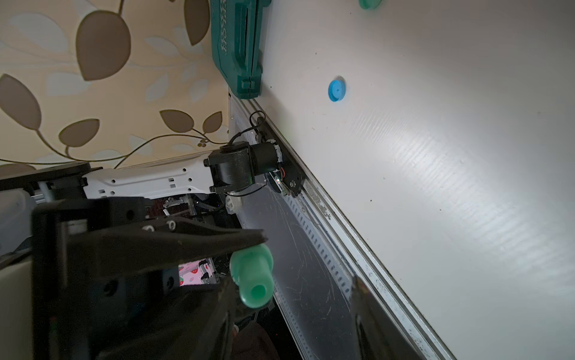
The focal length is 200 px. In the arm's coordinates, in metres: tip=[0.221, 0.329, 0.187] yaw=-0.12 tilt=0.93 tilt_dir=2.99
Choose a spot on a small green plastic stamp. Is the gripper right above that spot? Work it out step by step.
Small green plastic stamp: pixel (252, 260)
Going straight down, the gripper lands at: (444, 183)
Offset right in the image ≈ -0.030 m
Offset up in the image ≈ -0.003 m
Image right, in the arm's axes = (cos(yaw), sin(yaw)) = (cos(-0.12), sin(-0.12)) = (0.993, -0.120)
Image up, in the arm's axes = (-sin(yaw), cos(yaw)) = (0.120, 0.993)
Move = offset right × image right + offset up × image up = -0.030 × (0.993, -0.120) + (-0.003) × (0.120, 0.993) = (-0.030, 0.001) m
Goal = tip + move = (0.221, 0.329) + (-0.030, 0.001) = (0.191, 0.330) m
Distance to move = √((-0.030)² + 0.001²) = 0.030 m
Lined up (within 0.02 m)? 0.030 ≥ 0.02, so no
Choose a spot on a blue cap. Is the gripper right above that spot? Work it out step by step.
Blue cap: pixel (336, 90)
Going straight down, the gripper lands at: (444, 183)
Offset right in the image ≈ -0.142 m
Offset up in the image ≈ 0.069 m
Image right, in the arm's axes = (cos(yaw), sin(yaw)) = (cos(-0.12), sin(-0.12)) = (0.993, -0.120)
Image up, in the arm's axes = (-sin(yaw), cos(yaw)) = (0.120, 0.993)
Move = offset right × image right + offset up × image up = -0.142 × (0.993, -0.120) + 0.069 × (0.120, 0.993) = (-0.133, 0.086) m
Goal = tip + move = (0.221, 0.329) + (-0.133, 0.086) = (0.088, 0.415) m
Distance to move = √((-0.133)² + 0.086²) = 0.158 m
Lined up (within 0.02 m)? 0.158 ≥ 0.02, so no
